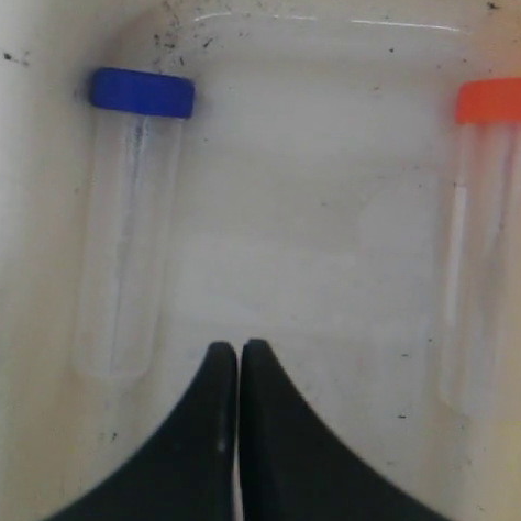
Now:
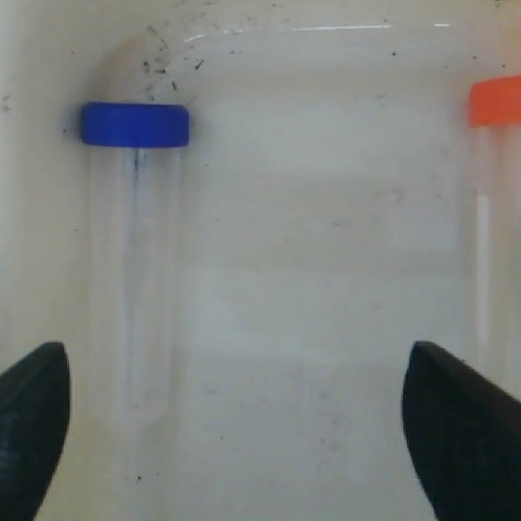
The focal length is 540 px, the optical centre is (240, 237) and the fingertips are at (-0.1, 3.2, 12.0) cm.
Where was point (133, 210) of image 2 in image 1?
[133, 175]
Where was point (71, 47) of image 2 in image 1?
[94, 11]
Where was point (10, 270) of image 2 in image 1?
[15, 221]
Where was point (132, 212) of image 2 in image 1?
[132, 178]
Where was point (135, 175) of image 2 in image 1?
[138, 142]
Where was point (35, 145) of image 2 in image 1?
[49, 103]
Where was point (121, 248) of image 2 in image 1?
[118, 210]
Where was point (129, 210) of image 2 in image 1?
[129, 174]
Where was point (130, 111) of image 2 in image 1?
[140, 79]
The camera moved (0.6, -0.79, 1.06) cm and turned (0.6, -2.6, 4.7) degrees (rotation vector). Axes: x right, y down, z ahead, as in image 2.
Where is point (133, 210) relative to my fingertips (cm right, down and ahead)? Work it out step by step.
Same point in image 1: (133, 175)
Lens distortion: small
With the camera's turn undone = (133, 175) rotated by (-0.6, 2.6, -4.7) degrees = (154, 189)
Disparity in x = 154 - 133 = 21 px
Pixels from centre = 154 - 240 = -86 px
Depth = (focal length * move right - pixels from centre * move ahead) / disparity = (540 * 0.6 - (-86) * 1.06) / 21 = (324 - (-91.16)) / 21 = 415.16 / 21 = 19.8 cm
Right of the camera = (x - centre x) * depth / focal length = (133 - 240) * 19.8 / 540 = -3.9 cm
Down from the camera = (y - centre y) * depth / focal length = (210 - 237) * 19.8 / 540 = -1.0 cm
From the fingertips = (right, down, depth) - fingertips = (-3.9, -1.0, 19.8) - (-0.1, 3.2, 12.0) = (-3.8, -4.2, 7.8) cm
Between the fingers? no
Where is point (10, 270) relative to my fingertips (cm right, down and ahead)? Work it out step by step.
Same point in image 1: (15, 221)
Lens distortion: small
With the camera's turn undone = (15, 221) rotated by (-0.6, 2.6, -4.7) degrees = (43, 244)
Disparity in x = 43 - 10 = 33 px
Pixels from centre = 43 - 240 = -197 px
Depth = (focal length * move right - pixels from centre * move ahead) / disparity = (540 * 0.6 - (-197) * 1.06) / 33 = (324 - (-208.82)) / 33 = 532.82 / 33 = 16.1 cm
Right of the camera = (x - centre x) * depth / focal length = (10 - 240) * 16.1 / 540 = -6.9 cm
Down from the camera = (y - centre y) * depth / focal length = (270 - 237) * 16.1 / 540 = 1.0 cm
From the fingertips = (right, down, depth) - fingertips = (-6.9, 1.0, 16.1) - (-0.1, 3.2, 12.0) = (-6.8, -2.2, 4.1) cm
Between the fingers? no
